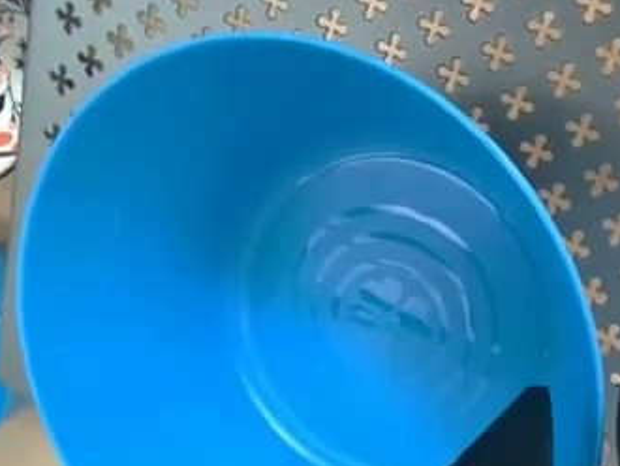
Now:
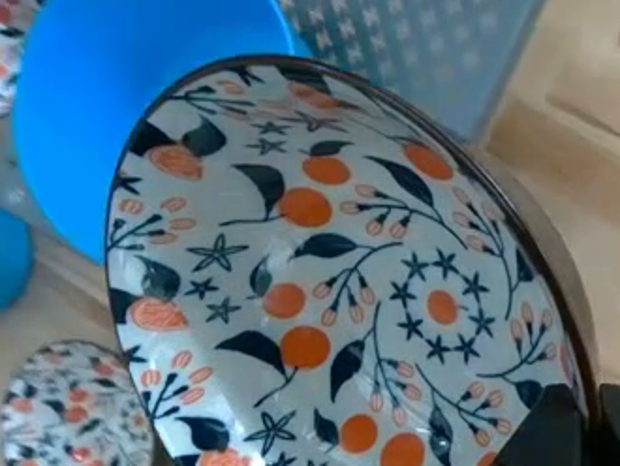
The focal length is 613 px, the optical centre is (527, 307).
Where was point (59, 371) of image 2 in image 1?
out of view
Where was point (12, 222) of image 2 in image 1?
hidden
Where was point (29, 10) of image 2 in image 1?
out of view
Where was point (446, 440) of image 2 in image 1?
out of view
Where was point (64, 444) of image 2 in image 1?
out of view
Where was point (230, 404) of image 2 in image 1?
out of view
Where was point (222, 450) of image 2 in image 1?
out of view
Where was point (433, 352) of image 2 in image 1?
out of view
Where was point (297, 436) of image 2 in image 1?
out of view
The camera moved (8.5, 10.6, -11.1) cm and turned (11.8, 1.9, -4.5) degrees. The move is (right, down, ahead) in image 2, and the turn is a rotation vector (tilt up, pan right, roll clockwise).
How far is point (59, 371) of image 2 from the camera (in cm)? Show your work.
Match in image 1: out of view, so can't triangulate
Estimated depth: about 40.7 cm
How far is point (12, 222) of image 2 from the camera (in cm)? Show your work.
Match in image 1: hidden, so can't triangulate
Estimated depth: about 44.2 cm
